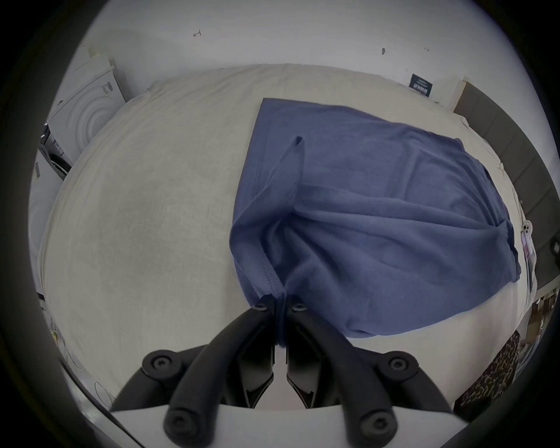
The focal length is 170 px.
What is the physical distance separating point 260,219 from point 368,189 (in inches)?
4.65

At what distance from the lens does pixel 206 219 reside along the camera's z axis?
0.145 m

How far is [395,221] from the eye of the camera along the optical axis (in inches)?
5.42

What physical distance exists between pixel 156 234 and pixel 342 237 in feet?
0.592

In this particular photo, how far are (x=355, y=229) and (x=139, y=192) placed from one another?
0.259 meters

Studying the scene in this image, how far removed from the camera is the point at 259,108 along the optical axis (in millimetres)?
238

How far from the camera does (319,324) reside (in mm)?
70

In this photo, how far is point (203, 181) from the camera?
16.5 cm

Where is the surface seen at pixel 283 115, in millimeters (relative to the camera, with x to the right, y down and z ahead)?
(5, -168, 218)

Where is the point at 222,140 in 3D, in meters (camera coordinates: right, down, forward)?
(-0.079, -0.115, 0.197)

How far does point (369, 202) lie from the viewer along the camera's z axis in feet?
0.478

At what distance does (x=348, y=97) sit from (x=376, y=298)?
391 millimetres

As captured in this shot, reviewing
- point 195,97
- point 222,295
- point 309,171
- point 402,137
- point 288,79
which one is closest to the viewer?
point 222,295

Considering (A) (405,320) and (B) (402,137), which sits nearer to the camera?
(A) (405,320)

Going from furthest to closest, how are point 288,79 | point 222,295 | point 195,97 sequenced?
point 288,79 → point 195,97 → point 222,295

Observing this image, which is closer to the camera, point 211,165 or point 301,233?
point 301,233

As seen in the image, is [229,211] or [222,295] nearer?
[222,295]

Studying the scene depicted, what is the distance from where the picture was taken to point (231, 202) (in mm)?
152

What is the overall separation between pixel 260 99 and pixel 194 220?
268 mm

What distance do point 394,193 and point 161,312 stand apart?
262 mm

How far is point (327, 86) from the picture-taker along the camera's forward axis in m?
0.311

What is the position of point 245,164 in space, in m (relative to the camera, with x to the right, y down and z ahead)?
(-0.039, -0.066, 0.172)

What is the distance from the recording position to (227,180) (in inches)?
6.46
